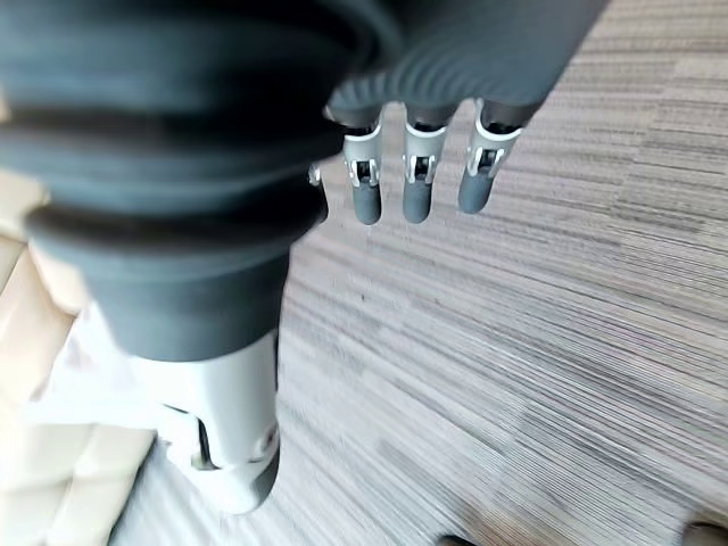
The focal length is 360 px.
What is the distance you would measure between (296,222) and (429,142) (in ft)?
0.291

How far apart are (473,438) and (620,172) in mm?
486

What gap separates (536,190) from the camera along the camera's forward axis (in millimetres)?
631

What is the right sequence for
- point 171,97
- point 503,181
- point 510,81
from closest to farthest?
point 171,97 < point 510,81 < point 503,181

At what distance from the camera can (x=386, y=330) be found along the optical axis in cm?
73.8

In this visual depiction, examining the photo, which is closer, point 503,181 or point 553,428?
point 553,428

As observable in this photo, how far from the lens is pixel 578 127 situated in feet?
2.015

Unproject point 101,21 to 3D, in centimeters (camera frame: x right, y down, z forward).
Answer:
(-2.4, -2.6, 3.5)

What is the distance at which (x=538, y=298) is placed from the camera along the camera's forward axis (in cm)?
59.1

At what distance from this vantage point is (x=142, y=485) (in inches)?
41.21

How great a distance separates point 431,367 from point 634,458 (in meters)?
0.306

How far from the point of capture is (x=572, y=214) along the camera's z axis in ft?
1.933

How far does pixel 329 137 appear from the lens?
6.3 centimetres

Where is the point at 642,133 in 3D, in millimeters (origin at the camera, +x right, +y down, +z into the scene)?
(463, -243, 560)

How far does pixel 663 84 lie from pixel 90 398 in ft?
3.894

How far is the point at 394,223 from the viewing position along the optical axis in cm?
78.6

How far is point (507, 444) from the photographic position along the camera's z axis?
570 millimetres

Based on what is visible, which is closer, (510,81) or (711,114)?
(510,81)

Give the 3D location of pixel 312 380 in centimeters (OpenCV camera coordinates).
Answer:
(-7.7, 20.8, 81.5)

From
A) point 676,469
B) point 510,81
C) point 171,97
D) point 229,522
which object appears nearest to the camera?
point 171,97

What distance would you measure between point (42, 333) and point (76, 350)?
0.125 meters

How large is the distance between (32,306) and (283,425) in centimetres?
65.6
